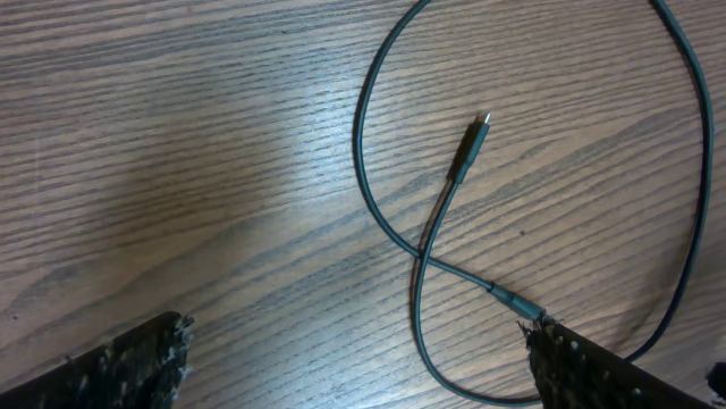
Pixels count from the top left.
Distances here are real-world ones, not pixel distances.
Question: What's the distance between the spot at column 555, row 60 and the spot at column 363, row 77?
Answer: 116 mm

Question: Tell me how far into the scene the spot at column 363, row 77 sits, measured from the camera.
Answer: 188 mm

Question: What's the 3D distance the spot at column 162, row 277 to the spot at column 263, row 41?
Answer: 123 mm

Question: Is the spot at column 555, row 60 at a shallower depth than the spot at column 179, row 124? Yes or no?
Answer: No

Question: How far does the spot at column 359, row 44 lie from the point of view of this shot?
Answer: 186 mm

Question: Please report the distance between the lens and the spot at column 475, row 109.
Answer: 205 mm

